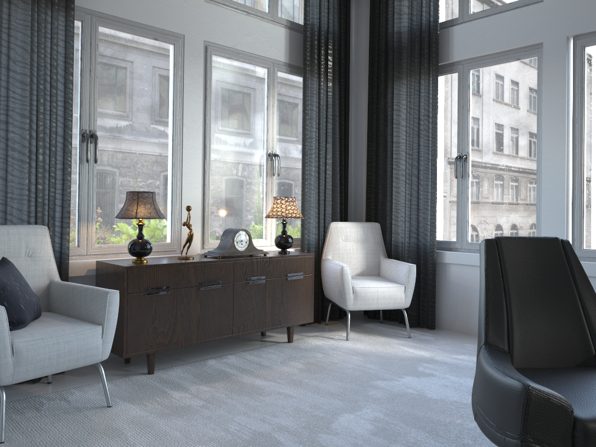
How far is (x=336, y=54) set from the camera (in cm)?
433

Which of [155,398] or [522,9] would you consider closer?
[155,398]

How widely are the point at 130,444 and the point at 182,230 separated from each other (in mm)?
1687

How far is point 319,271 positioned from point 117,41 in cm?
223

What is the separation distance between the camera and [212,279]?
3.12 m

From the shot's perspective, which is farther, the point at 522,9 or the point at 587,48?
the point at 522,9

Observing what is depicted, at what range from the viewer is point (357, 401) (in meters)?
2.52

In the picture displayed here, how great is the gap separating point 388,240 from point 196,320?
6.33 feet

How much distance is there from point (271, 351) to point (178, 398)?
95 centimetres

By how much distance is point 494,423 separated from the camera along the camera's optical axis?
1.58 meters

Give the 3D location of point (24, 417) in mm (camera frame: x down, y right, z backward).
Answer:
(837, -1179, -2293)

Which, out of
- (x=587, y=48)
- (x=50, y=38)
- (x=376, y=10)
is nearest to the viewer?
(x=50, y=38)

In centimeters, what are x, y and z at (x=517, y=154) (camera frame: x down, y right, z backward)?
(-49, 157, -373)

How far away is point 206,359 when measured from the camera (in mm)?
3202

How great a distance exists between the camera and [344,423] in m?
2.27

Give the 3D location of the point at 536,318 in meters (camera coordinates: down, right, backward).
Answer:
(0.37, 0.92, -2.04)

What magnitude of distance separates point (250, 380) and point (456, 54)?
9.36 feet

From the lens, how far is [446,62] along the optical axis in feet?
13.4

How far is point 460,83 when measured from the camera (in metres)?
4.01

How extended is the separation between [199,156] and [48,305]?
1396 millimetres

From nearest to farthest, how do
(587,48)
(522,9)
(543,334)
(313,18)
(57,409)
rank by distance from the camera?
(543,334)
(57,409)
(587,48)
(522,9)
(313,18)

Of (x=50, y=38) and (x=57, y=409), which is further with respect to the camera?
(x=50, y=38)

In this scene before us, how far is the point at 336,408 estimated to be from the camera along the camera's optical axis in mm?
2437
